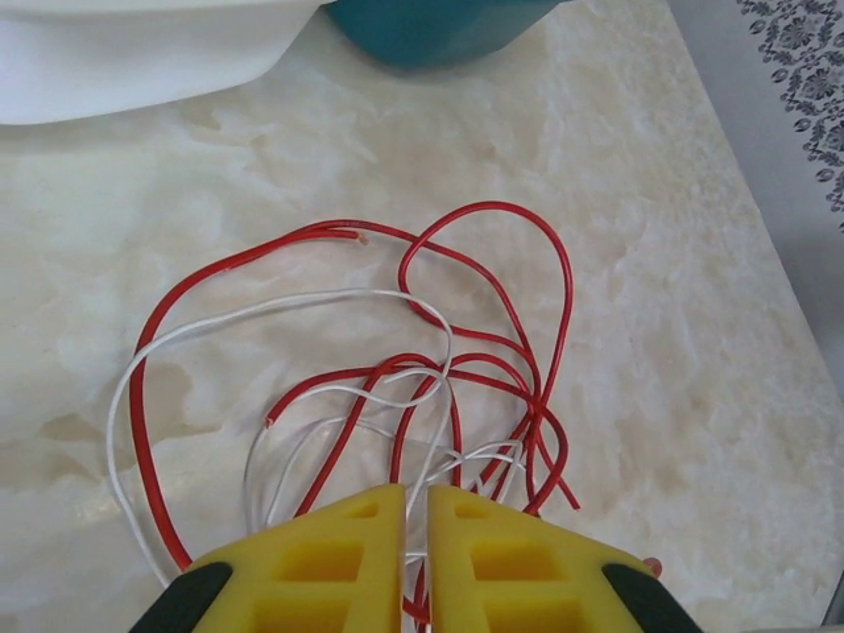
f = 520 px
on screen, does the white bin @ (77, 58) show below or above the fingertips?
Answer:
Above.
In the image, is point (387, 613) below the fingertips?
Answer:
Yes.
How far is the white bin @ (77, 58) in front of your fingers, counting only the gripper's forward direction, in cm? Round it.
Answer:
7 cm.
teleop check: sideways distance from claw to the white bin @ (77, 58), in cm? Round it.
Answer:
Left 8 cm.
